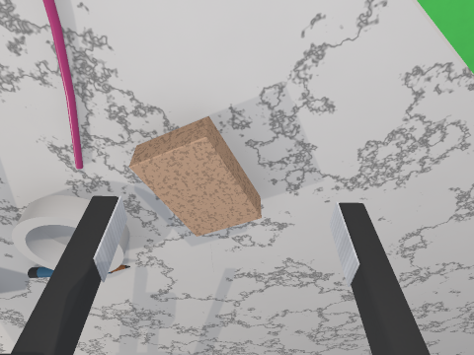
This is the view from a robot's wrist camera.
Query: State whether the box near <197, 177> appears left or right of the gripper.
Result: Pretty sure it's left.
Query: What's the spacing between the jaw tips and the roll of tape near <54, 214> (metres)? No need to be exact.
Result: The roll of tape near <54, 214> is 0.21 metres away.
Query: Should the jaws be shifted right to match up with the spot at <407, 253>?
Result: Yes.
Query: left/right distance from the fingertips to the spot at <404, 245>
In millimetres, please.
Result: 178 millimetres to the right, roughly.
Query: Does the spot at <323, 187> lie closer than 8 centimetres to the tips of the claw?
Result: No.
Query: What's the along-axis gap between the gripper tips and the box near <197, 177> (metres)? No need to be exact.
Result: About 0.09 metres.
